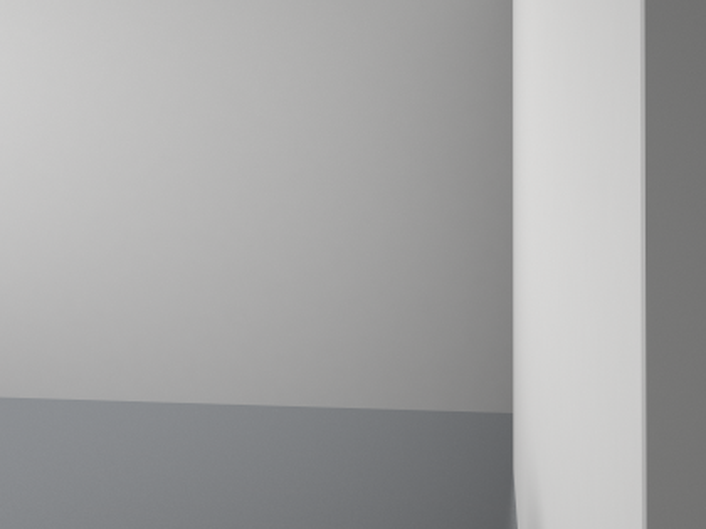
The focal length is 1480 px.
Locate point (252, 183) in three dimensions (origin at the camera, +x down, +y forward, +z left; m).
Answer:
(-0.41, 7.53, 0.51)

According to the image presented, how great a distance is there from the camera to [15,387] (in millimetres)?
7705

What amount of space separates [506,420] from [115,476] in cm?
221

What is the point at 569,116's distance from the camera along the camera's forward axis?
1.61m

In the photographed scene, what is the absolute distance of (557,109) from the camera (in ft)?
6.24

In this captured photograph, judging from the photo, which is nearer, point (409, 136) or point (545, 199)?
point (545, 199)

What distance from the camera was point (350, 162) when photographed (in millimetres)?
7474

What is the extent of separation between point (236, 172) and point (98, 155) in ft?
2.40

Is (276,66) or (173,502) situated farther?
(276,66)

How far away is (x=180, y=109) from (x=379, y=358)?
162cm

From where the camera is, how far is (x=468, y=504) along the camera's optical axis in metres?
5.39

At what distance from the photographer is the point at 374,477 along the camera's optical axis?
230 inches

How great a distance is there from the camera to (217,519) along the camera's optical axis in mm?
5079

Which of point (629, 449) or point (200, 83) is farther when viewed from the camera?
point (200, 83)

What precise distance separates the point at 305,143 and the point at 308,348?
3.40 ft

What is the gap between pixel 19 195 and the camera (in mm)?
7643

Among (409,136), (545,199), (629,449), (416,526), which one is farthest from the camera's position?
(409,136)

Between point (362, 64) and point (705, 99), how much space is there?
668cm

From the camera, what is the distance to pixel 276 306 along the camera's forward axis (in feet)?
24.8

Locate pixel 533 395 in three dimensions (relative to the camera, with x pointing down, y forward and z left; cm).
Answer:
(26, 305, -36)

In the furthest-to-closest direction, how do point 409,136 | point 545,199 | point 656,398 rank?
1. point 409,136
2. point 545,199
3. point 656,398

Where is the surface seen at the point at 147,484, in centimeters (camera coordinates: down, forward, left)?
(83, 562, 78)

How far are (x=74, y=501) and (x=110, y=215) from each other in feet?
8.38
